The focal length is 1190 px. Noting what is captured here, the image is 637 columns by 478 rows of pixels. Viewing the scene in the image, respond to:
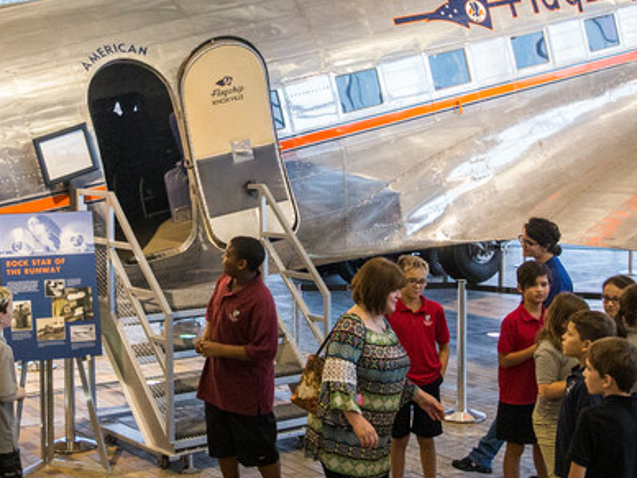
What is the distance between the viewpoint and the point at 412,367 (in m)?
7.96

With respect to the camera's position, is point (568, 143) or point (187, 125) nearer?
point (187, 125)

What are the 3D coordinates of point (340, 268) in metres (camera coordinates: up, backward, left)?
(-0.44, -18.39, -0.33)

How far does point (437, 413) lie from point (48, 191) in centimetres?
388

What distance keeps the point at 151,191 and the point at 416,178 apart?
287 centimetres

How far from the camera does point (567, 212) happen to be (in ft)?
38.2

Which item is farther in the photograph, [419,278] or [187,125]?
[187,125]

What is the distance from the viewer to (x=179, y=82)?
10.3 meters

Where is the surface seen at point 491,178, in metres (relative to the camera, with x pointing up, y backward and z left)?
(0.62, -12.09, -1.73)

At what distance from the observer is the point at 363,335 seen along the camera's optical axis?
654 centimetres

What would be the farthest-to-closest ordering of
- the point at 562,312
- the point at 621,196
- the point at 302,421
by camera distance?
the point at 621,196, the point at 302,421, the point at 562,312

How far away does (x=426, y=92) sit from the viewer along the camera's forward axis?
11691 millimetres

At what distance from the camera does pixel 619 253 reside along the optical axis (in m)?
25.5

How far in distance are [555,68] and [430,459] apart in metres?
5.85

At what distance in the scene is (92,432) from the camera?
1041 cm

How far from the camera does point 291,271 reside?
420 inches

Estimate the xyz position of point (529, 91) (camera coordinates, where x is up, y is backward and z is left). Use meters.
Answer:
(1.55, -12.57, -2.19)

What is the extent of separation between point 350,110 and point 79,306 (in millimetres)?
3383

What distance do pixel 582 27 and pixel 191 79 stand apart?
491 cm

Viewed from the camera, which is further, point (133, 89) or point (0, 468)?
point (133, 89)

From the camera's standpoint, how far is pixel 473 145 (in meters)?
12.1

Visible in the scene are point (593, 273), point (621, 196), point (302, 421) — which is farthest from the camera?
point (593, 273)

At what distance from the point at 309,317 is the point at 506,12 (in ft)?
14.2
